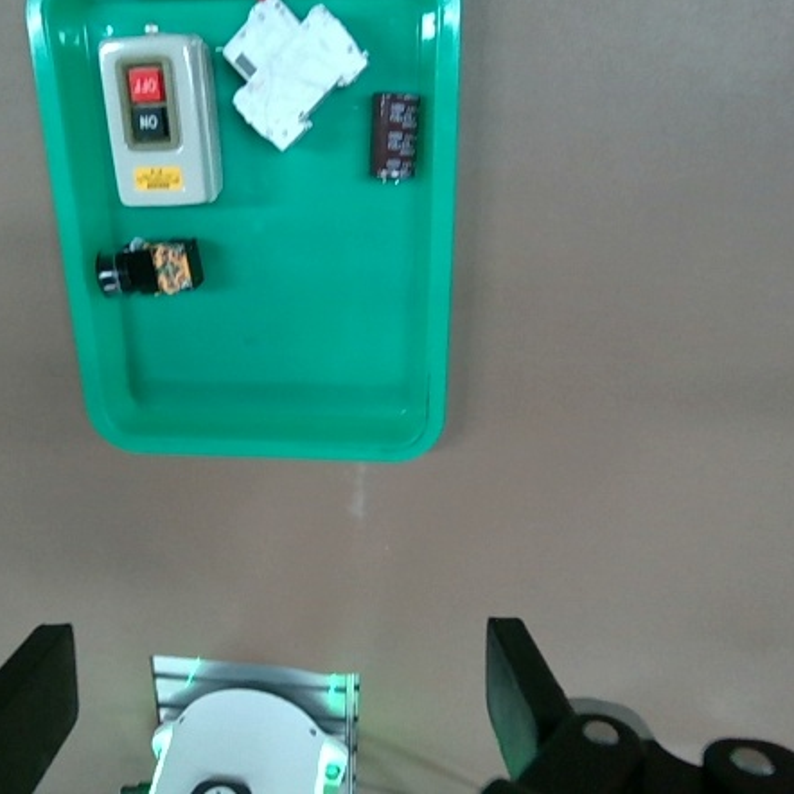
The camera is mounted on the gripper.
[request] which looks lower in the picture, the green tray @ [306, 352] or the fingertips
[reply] the fingertips
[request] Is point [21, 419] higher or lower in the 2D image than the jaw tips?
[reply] higher
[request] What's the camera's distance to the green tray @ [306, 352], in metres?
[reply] 0.514
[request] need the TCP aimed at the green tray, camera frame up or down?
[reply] up
